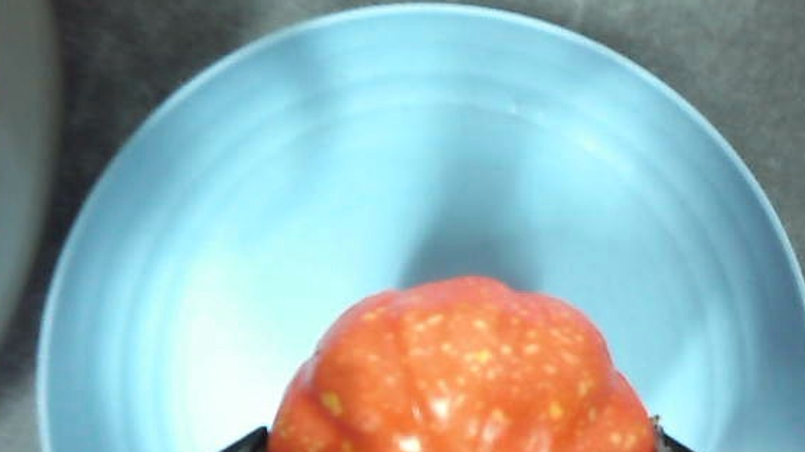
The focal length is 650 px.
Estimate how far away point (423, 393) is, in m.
0.10
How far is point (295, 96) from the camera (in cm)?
17.6
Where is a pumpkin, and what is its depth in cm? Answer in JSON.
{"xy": [459, 451], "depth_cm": 10.3}
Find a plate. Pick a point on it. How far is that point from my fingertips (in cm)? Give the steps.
Where the fingertips would meet: at (456, 444), depth ≈ 13.4 cm
Plate: at (417, 148), depth ≈ 18.7 cm
Forward = object depth - fingertip depth = 18.7 - 13.4 = 5.3 cm
Right of the fingertips ≈ -1.1 cm
Down from the fingertips ≈ -7.5 cm
Straight-line distance = √(forward² + right² + down²) = √(5.3² + (-1.1)² + (-7.5)²) = 9.2 cm
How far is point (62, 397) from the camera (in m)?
0.17
